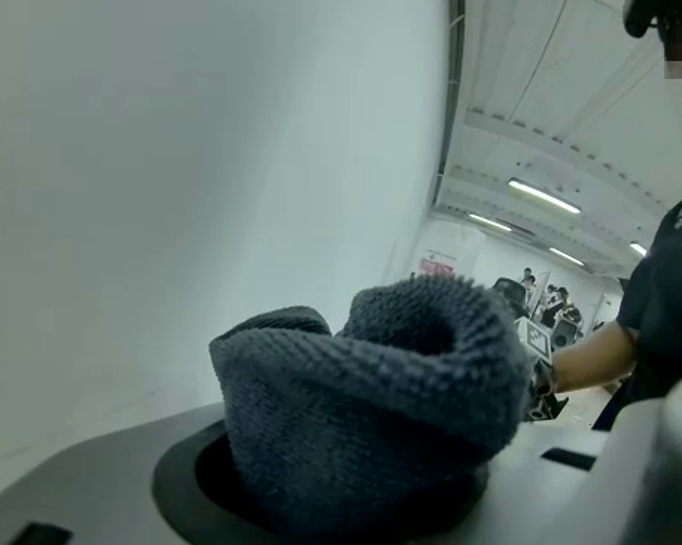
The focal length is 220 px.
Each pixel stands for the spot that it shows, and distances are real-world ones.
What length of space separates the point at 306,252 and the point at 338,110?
0.672 feet

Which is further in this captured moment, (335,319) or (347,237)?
(335,319)

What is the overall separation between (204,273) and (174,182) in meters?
0.079

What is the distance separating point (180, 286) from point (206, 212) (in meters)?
0.063

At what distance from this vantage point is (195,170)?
0.436ft

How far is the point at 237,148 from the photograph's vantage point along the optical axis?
0.158 meters

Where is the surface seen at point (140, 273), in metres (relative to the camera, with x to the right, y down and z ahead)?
(-0.133, -0.001, 0.117)

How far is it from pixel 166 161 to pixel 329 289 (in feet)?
1.310

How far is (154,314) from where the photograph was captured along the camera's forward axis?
0.134 m

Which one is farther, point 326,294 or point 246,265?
point 326,294

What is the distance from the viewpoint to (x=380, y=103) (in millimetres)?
395

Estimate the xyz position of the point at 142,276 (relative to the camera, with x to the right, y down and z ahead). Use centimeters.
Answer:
(-13.3, 0.1, 11.9)

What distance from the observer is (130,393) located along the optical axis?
0.399ft

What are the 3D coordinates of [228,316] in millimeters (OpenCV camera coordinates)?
(-117, 46, 215)

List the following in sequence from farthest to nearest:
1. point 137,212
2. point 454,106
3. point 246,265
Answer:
point 454,106, point 246,265, point 137,212

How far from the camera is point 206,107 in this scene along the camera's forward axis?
120 millimetres

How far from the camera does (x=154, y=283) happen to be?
12.9cm

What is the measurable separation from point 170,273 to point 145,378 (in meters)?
0.096

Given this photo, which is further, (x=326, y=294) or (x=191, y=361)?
(x=326, y=294)

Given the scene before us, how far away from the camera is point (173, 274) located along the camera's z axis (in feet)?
0.466

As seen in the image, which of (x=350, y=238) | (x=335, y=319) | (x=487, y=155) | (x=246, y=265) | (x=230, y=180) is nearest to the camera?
(x=230, y=180)

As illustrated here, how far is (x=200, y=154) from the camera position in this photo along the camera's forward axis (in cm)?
13.1

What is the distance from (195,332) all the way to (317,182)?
0.234 m
